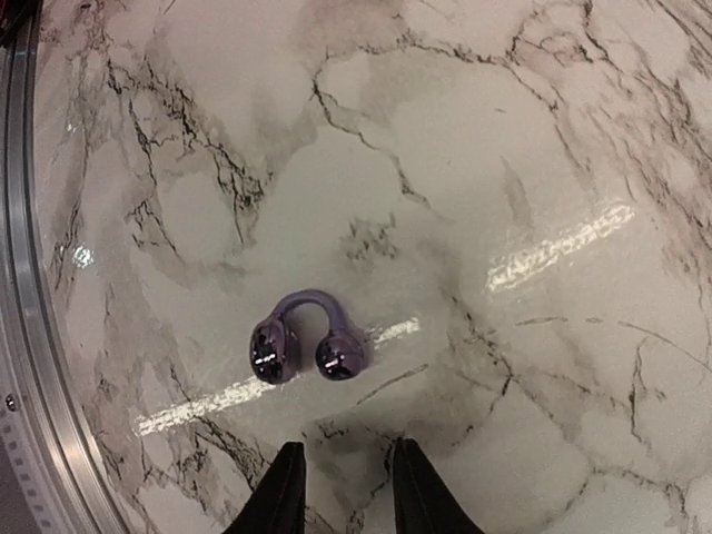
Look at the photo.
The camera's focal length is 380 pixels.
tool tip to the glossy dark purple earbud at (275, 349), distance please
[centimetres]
The Euclidean distance from the gripper fingertips to the glossy dark purple earbud at (275, 349) is 3.6 centimetres.
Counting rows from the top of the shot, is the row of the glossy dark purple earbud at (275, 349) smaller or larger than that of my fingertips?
The row number is smaller for the glossy dark purple earbud at (275, 349).
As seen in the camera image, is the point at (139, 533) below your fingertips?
Yes.
